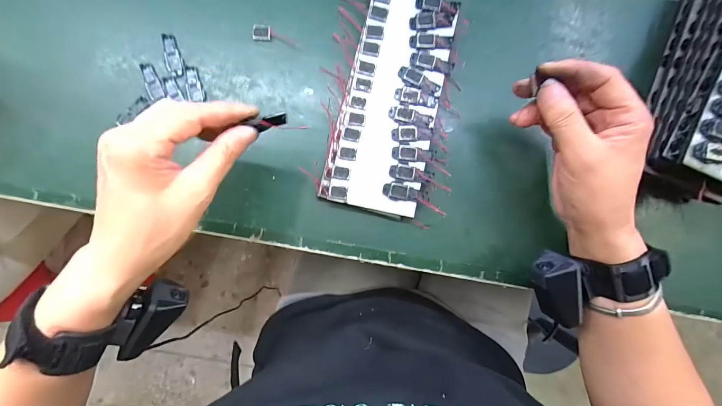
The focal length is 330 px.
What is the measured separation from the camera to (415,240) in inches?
12.70

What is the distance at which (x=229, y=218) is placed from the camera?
0.314 m

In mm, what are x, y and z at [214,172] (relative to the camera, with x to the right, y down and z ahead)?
(-99, -20, 224)

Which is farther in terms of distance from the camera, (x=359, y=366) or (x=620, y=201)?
(x=359, y=366)

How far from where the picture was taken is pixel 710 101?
0.839ft

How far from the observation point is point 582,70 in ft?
0.751

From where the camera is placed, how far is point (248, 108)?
0.770 ft

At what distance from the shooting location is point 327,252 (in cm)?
31.7

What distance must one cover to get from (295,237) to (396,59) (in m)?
0.189

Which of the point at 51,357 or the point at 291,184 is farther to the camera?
the point at 291,184

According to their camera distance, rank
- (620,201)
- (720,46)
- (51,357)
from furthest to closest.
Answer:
(720,46), (620,201), (51,357)

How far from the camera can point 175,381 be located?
1.010m

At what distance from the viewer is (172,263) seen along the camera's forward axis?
3.324 feet

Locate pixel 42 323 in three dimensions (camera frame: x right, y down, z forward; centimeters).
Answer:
(-19.5, 7.4, 20.4)

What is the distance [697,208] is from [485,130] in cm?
57.9

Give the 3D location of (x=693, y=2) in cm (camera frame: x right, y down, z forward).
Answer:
(30.6, -18.4, 30.6)

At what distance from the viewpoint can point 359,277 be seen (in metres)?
0.442

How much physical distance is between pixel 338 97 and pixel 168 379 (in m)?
1.101

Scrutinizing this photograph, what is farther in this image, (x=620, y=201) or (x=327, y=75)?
(x=327, y=75)

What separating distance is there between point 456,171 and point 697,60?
21.4 centimetres

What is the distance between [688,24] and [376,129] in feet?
0.982

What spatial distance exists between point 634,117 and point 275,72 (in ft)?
0.961

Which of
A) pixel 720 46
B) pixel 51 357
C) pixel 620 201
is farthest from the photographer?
pixel 720 46
